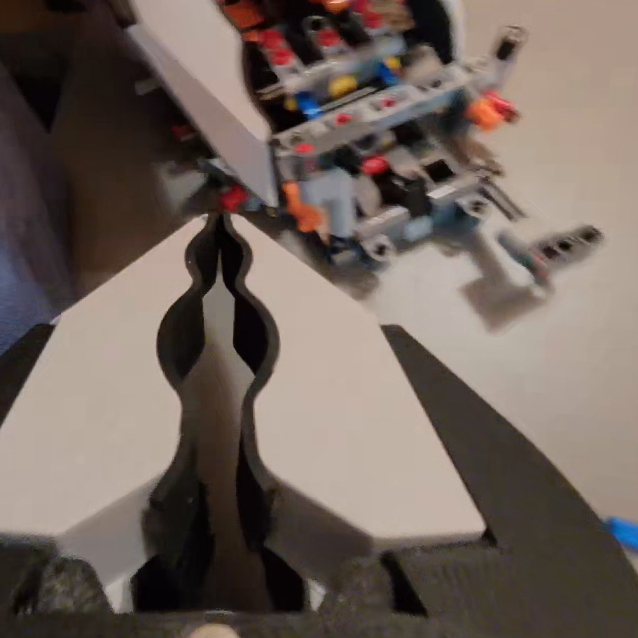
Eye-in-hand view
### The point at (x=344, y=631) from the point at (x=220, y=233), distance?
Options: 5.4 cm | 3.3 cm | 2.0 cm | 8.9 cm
8.9 cm

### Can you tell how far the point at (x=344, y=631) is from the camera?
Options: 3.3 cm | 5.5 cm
5.5 cm

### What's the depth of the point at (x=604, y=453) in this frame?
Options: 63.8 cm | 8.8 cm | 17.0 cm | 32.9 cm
17.0 cm

